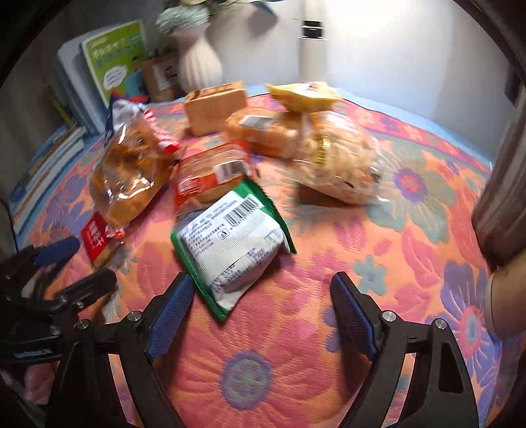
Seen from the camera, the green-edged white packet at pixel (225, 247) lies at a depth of 11 centimeters.
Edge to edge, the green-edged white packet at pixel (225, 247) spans 7 centimeters.
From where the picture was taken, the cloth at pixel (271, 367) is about 9 centimeters away.
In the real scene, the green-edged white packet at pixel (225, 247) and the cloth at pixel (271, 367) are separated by 7 centimeters, point to point.
